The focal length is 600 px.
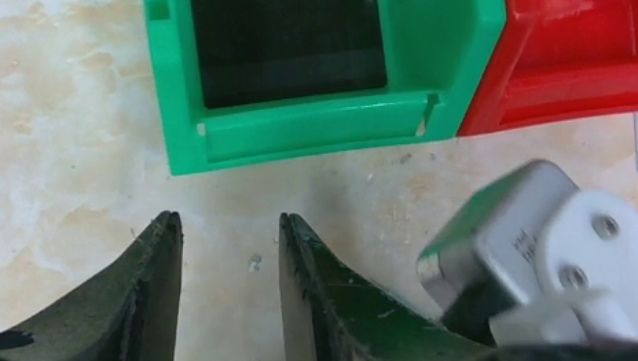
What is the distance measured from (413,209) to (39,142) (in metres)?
0.175

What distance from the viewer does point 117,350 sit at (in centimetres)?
6.9

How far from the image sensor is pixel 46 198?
250 millimetres

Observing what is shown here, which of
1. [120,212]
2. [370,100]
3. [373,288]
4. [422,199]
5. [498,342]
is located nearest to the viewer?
[373,288]

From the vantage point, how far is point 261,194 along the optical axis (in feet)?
0.896

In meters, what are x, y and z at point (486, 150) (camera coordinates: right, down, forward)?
(0.078, -0.015, 0.298)

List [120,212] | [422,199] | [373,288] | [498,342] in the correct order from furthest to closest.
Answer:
[422,199] → [120,212] → [498,342] → [373,288]

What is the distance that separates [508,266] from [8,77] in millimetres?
217

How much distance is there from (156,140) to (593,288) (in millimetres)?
185

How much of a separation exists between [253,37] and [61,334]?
211 millimetres

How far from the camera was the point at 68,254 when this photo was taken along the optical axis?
0.254m

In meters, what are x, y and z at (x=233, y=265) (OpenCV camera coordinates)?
(-0.040, 0.039, 0.272)

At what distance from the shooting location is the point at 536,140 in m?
0.304

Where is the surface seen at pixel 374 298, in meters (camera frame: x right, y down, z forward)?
(0.008, 0.018, 0.095)

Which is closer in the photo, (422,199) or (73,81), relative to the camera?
(73,81)

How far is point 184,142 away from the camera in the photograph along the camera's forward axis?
217 mm

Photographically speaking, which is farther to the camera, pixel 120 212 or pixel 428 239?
pixel 428 239

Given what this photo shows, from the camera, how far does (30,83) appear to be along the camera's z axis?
0.806ft

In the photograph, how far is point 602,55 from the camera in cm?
30.7

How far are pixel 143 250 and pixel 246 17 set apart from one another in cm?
17.5

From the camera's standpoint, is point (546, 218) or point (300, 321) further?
point (546, 218)

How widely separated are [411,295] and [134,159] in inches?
5.70

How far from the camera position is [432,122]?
0.813 ft
